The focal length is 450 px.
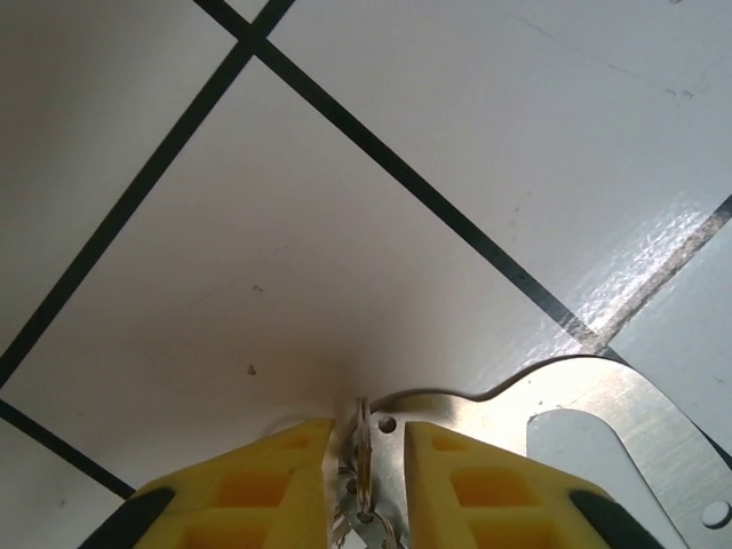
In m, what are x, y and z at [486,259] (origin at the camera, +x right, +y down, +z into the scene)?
(0.027, -0.004, 0.100)

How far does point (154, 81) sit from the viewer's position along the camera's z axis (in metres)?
0.09

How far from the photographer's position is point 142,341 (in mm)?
101

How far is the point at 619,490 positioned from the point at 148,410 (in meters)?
0.12

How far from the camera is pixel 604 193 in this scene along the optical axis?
0.320 feet

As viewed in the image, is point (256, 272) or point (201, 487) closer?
point (201, 487)

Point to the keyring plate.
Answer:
[595, 412]

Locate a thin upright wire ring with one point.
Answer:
(361, 452)

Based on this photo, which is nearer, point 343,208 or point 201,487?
point 201,487

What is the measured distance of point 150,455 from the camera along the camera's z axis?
107mm

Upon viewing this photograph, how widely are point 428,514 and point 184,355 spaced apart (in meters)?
0.07

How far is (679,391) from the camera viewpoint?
4.25 inches

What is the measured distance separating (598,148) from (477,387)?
5.9 cm

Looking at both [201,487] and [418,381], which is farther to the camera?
[418,381]

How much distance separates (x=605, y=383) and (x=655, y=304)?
2.2 cm

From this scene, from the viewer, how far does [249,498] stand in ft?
0.24

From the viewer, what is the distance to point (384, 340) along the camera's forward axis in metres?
0.10

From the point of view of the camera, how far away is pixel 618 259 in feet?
0.33

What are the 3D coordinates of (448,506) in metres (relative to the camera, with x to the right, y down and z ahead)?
(0.012, 0.031, 0.061)
